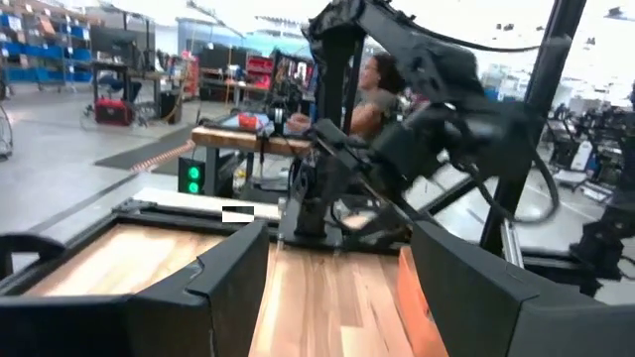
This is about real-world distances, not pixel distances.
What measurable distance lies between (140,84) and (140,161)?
222.6 centimetres

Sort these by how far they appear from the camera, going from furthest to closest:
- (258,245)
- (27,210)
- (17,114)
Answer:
(17,114) → (27,210) → (258,245)

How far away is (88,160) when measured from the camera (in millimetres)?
3279

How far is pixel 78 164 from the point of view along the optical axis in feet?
10.29

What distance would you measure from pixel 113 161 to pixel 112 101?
6.065 ft

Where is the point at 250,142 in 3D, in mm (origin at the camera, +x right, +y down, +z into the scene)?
(-342, -191, 1589)

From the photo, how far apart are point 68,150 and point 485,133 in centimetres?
426.7

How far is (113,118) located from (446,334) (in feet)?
18.68

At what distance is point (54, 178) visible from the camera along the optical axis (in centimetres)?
275.7

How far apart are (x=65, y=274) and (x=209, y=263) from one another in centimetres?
52.1

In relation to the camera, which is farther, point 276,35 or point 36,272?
point 276,35

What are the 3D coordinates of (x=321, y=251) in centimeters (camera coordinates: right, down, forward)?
(0.4, 13.4, 61.0)

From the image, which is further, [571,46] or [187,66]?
[187,66]

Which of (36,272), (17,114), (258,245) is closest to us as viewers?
(258,245)

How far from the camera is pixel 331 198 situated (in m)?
0.59

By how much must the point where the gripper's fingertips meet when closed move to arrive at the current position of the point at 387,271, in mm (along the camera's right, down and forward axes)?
(112, 144, 469)

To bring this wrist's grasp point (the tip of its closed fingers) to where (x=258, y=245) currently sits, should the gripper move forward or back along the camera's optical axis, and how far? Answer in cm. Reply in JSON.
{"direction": "back", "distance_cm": 2.1}

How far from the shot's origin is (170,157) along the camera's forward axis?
3.74 metres

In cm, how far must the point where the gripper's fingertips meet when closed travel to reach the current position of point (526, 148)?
31.5

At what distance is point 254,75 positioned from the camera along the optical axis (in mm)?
5010

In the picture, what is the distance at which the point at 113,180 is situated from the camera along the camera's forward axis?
2875 mm

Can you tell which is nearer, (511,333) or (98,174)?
(511,333)

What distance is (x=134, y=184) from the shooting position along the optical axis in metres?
2.86

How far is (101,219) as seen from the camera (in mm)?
581

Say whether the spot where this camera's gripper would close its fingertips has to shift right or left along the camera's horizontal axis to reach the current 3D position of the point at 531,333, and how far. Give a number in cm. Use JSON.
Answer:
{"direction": "right", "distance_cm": 2.7}

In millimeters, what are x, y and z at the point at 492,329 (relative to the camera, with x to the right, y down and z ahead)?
(36, 31, 66)

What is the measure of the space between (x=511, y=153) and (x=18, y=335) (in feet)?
1.27
